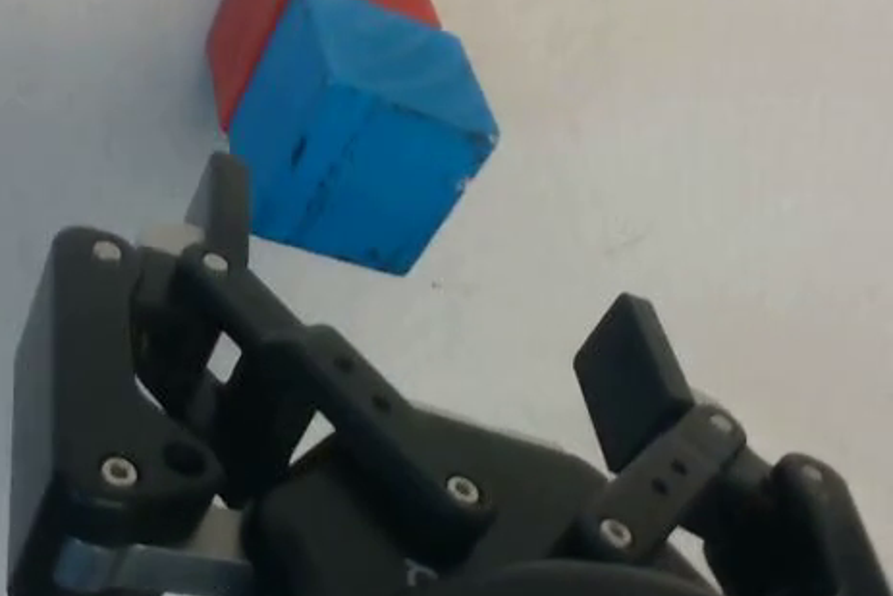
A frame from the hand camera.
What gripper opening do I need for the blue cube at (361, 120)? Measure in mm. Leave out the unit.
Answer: 67
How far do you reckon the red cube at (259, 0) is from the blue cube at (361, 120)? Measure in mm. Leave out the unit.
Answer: 65
